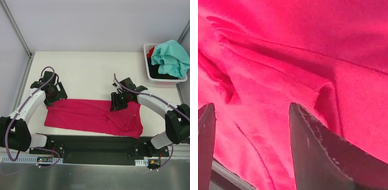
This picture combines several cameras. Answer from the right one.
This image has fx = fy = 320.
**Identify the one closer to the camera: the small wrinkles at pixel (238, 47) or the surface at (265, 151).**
Closer: the small wrinkles at pixel (238, 47)

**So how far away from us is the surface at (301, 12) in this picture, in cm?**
Its depth is about 17.4 cm.

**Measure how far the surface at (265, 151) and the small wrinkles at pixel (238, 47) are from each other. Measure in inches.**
About 3.4 in.

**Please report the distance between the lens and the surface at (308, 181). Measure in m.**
Roughly 0.098 m.

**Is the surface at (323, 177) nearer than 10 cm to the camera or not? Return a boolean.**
true

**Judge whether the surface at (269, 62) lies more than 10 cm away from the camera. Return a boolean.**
true

